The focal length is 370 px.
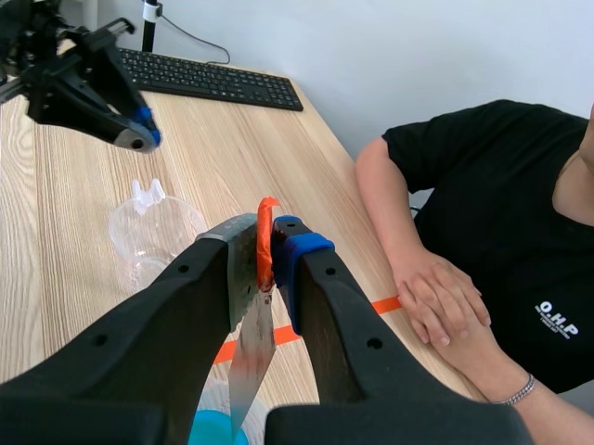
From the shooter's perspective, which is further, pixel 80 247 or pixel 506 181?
pixel 506 181

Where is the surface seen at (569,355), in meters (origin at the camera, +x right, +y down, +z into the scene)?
(0.383, 0.195, 0.514)

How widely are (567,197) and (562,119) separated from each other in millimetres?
127

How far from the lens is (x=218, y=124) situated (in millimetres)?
685

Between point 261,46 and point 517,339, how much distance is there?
2.749ft

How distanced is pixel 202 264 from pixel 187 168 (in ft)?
1.697

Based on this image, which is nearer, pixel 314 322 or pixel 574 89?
pixel 314 322

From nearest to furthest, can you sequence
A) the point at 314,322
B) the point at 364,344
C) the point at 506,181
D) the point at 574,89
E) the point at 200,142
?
the point at 364,344, the point at 314,322, the point at 506,181, the point at 200,142, the point at 574,89

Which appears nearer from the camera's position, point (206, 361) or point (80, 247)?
point (206, 361)

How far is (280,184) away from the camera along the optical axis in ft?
2.084

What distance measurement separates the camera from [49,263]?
1.285 ft

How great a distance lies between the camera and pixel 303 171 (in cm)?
68.7

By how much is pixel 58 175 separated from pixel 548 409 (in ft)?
2.295

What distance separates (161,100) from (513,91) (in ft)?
2.410

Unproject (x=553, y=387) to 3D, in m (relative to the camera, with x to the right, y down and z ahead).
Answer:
(0.389, 0.259, 0.554)

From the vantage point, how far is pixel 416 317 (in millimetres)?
510

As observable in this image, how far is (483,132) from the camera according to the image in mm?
578

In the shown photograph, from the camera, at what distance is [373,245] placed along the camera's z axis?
2.040ft

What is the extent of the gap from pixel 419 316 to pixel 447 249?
166mm

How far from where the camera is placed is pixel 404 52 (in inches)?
32.08

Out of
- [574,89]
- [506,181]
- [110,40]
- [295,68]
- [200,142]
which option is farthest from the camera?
[295,68]

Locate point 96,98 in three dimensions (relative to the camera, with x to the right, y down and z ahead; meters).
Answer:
(-0.148, -0.088, 0.259)

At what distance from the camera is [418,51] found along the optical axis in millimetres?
804
